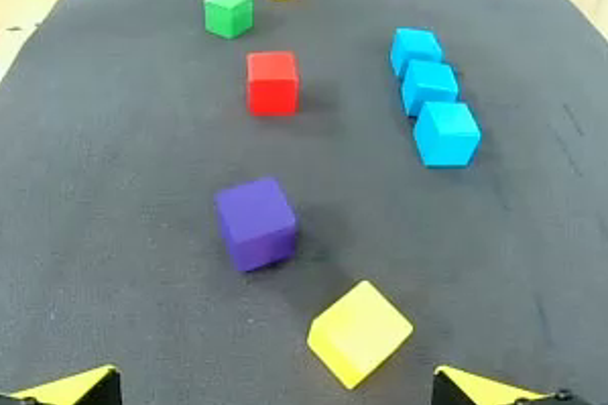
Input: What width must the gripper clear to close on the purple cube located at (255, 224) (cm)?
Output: That'd be about 3.4 cm.
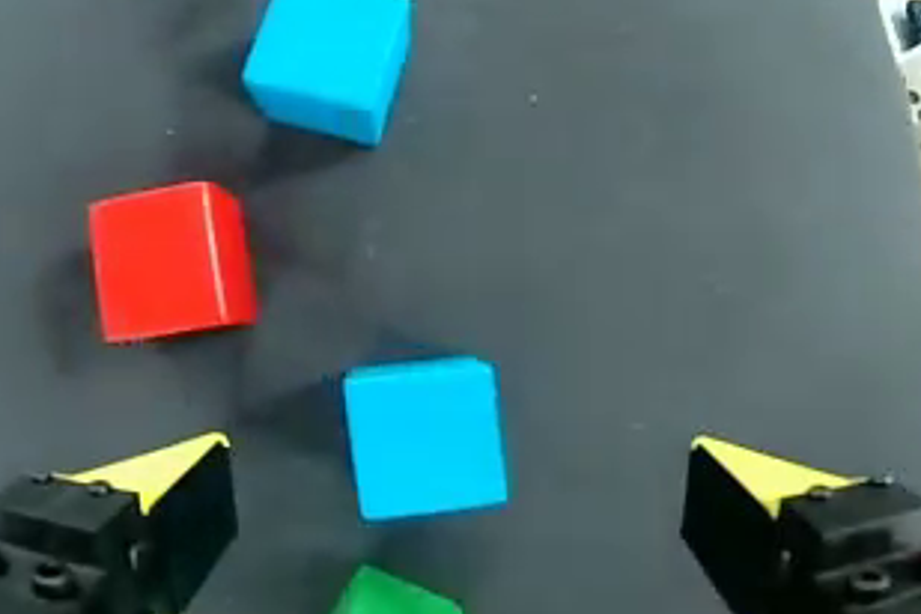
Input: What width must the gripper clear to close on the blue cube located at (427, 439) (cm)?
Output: That'd be about 3.2 cm.
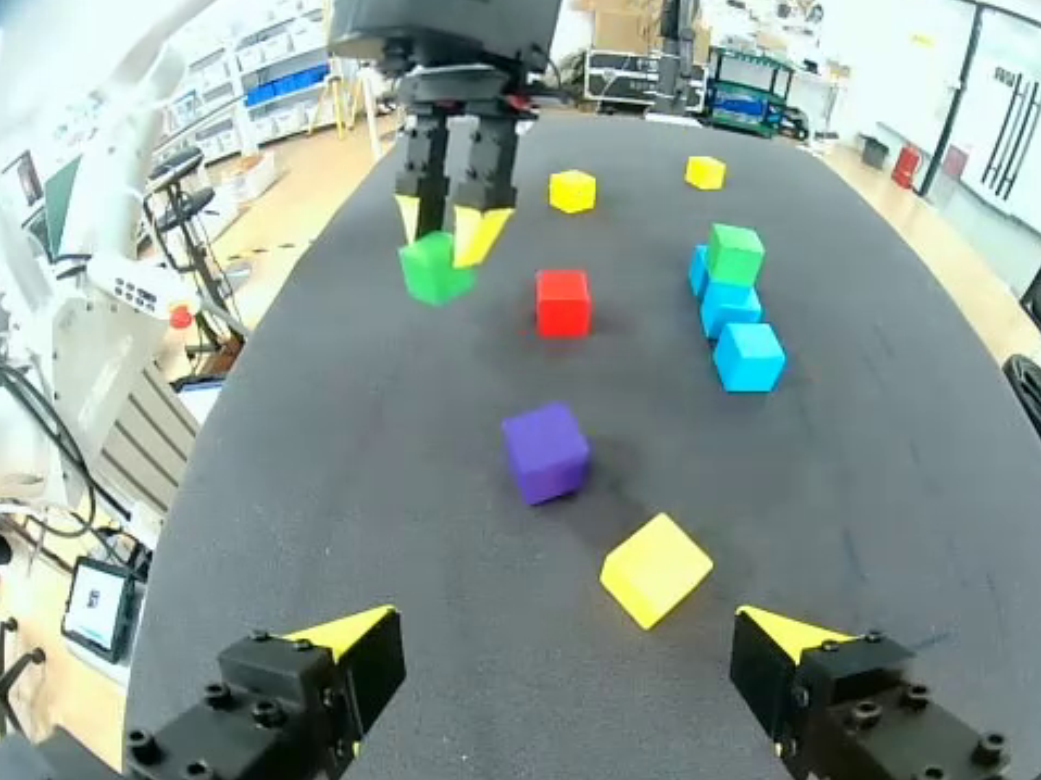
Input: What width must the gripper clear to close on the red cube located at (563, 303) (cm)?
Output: That'd be about 3.1 cm.
